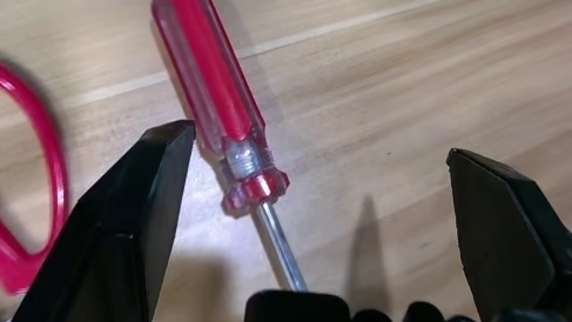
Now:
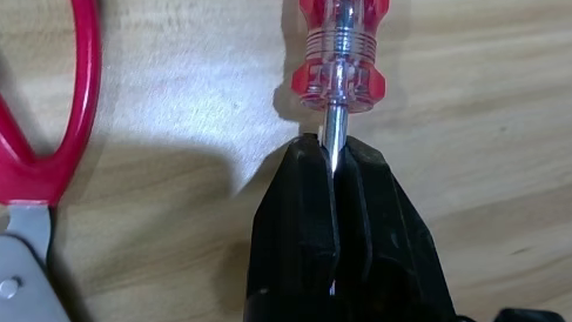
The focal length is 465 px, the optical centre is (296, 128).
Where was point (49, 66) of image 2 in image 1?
[29, 185]
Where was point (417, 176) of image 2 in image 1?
[325, 206]
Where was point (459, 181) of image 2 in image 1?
[360, 202]
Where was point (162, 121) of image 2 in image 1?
hidden
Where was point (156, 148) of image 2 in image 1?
hidden
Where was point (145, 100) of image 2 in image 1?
hidden
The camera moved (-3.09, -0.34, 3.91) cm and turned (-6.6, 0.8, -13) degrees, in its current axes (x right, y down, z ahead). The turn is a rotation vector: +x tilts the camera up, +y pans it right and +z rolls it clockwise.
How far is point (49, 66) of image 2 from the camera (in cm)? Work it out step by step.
In image 1: (29, 185)
Lens distortion: small
Without the rotation = (29, 185) rotated by (6.6, -0.8, 13) degrees = (20, 69)
Parallax in x = 20 - 49 = -29 px
Pixels from centre = 20 - 296 = -276 px
Depth = (focal length · move right - pixels from centre · move ahead) / parallax = (465 · (-3.09) - (-276) · 3.91) / (-29) = (-1436.85 - (-1079.16)) / (-29) = -357.69 / (-29) = 12.3 cm
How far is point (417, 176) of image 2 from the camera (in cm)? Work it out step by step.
In image 1: (325, 206)
Lens distortion: small
Without the rotation = (325, 206) rotated by (6.6, -0.8, 13) degrees = (306, 156)
Parallax in x = 306 - 417 = -111 px
Pixels from centre = 306 - 296 = 10 px
Depth = (focal length · move right - pixels from centre · move ahead) / parallax = (465 · (-3.09) - 10 · 3.91) / (-111) = (-1436.85 - 39.1) / (-111) = -1475.95 / (-111) = 13.3 cm
